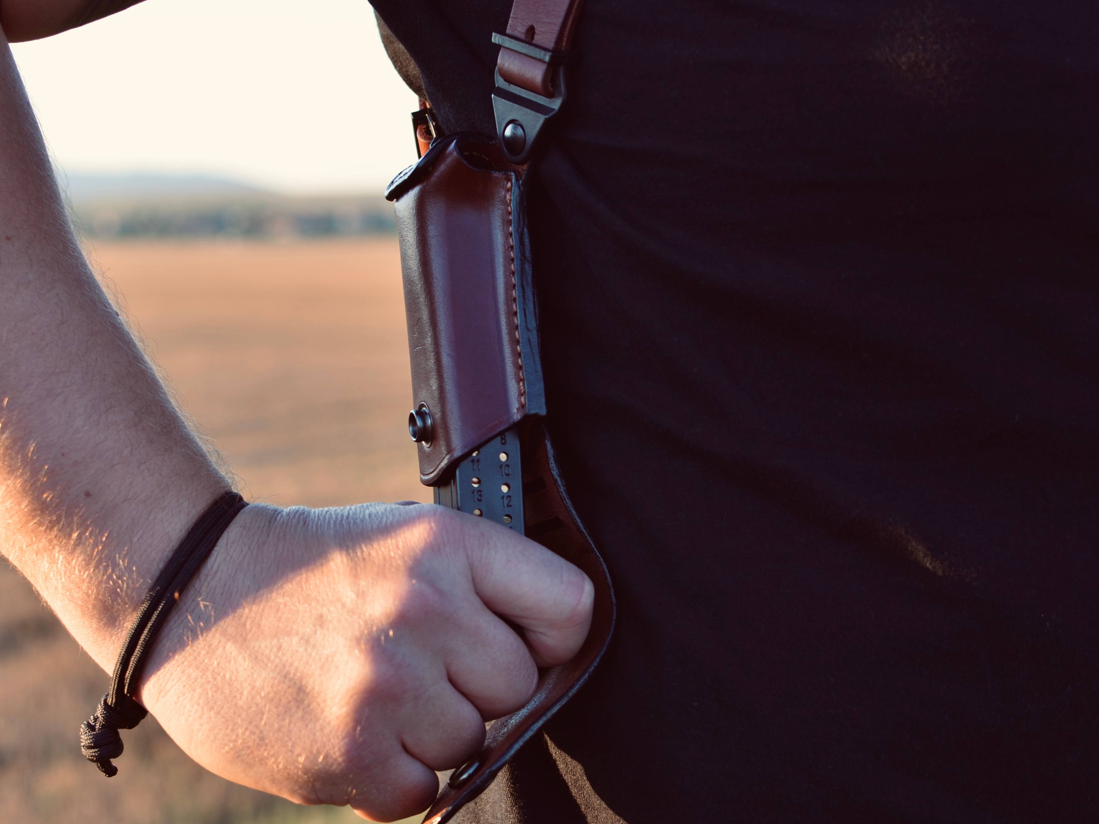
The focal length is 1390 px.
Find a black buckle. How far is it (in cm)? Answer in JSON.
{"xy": [523, 113], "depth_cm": 38.7}
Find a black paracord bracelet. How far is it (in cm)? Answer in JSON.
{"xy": [147, 631], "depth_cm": 38.1}
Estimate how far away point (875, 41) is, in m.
0.353
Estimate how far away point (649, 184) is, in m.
0.377
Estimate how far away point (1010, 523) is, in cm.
35.7
